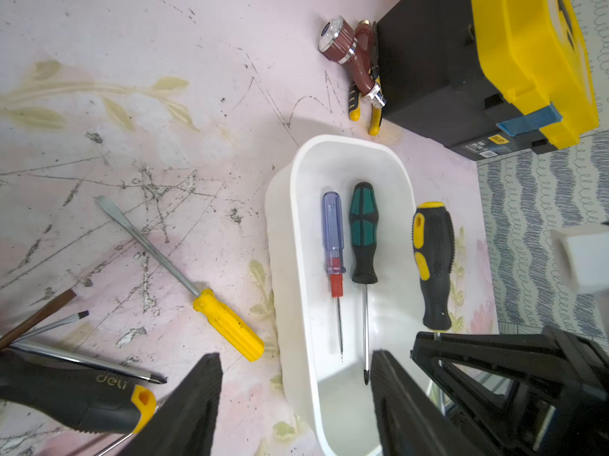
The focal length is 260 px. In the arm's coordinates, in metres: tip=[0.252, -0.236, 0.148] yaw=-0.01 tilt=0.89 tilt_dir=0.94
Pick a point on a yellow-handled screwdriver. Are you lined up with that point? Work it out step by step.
Yellow-handled screwdriver: at (223, 319)
Where the gripper would land, going straight down: (198, 321)
Gap right in the image ≈ 0.014 m
Gap up in the image ≈ 0.002 m
Image right, in the arm's axes = (cos(yaw), sin(yaw)) = (cos(-0.01), sin(-0.01)) = (1.000, -0.010)
Image up, in the arm's axes = (-sin(yaw), cos(yaw)) = (0.010, 1.000)
Move = gap right · image right + gap up · image up = 0.014 · (1.000, -0.010) + 0.002 · (0.010, 1.000) = (0.014, 0.002) m
Goal = tip + move = (0.252, -0.236) + (0.014, 0.002) = (0.266, -0.234) m
Distance to move = √(0.014² + 0.002²) = 0.014 m
Lined up (within 0.02 m)? 0.014 < 0.02, so yes
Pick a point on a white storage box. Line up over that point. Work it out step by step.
White storage box: at (335, 162)
Where the gripper would land, going straight down: (198, 321)
Gap right in the image ≈ 0.119 m
Gap up in the image ≈ 0.142 m
Image right, in the arm's axes = (cos(yaw), sin(yaw)) = (cos(-0.01), sin(-0.01)) = (1.000, -0.010)
Image up, in the arm's axes = (-sin(yaw), cos(yaw)) = (0.010, 1.000)
Move = gap right · image right + gap up · image up = 0.119 · (1.000, -0.010) + 0.142 · (0.010, 1.000) = (0.120, 0.141) m
Goal = tip + move = (0.252, -0.236) + (0.120, 0.141) = (0.372, -0.095) m
Distance to move = √(0.120² + 0.141²) = 0.185 m
Lined up already (within 0.02 m)? 0.185 ≥ 0.02, so no
